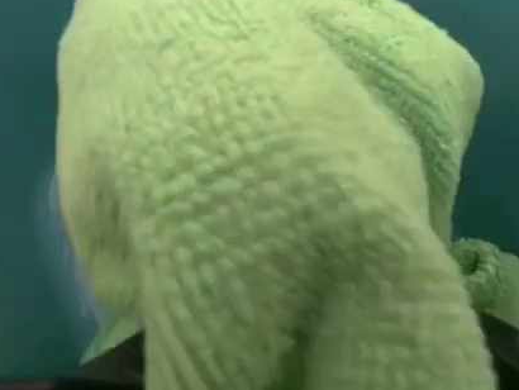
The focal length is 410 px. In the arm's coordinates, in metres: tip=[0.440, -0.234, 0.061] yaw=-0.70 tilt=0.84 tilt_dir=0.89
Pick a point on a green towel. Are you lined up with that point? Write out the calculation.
Green towel: at (277, 220)
Going straight down, the gripper lands at: (319, 291)
Error right in the picture ≈ -0.010 m
Error up in the picture ≈ -0.007 m, ignoring height (the point only appears above the landing spot because of the viewpoint)
Picture right, in the arm's axes = (cos(yaw), sin(yaw)) = (cos(-0.70), sin(-0.70)) = (0.765, -0.644)
Picture up, in the arm's axes = (-sin(yaw), cos(yaw)) = (0.644, 0.765)
Move = error right · picture right + error up · picture up = -0.010 · (0.765, -0.644) + (-0.007) · (0.644, 0.765) = (-0.012, 0.001) m
Goal = tip + move = (0.440, -0.234) + (-0.012, 0.001) = (0.428, -0.233) m
Distance to move = √((-0.012)² + 0.001²) = 0.012 m
Lined up (within 0.02 m)? 0.012 < 0.02, so yes
